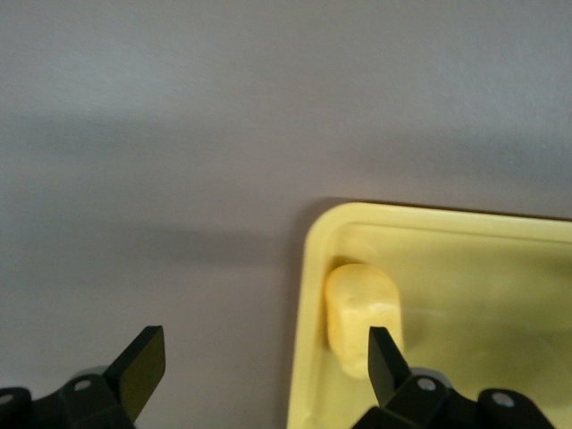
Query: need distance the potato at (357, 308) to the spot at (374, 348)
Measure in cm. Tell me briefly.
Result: It comes to 10.2 cm.
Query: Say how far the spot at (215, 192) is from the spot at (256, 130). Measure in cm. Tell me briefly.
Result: Estimated: 5.6 cm.
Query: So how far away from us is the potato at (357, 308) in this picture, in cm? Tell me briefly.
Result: Its depth is about 23.9 cm.
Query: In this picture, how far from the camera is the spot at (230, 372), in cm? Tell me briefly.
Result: Its depth is about 30.9 cm.
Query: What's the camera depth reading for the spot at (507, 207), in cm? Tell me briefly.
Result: 25.2 cm or so.
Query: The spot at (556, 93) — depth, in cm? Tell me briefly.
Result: 22.9 cm, roughly.
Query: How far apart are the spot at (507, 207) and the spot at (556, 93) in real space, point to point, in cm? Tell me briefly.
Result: 8.1 cm or so.
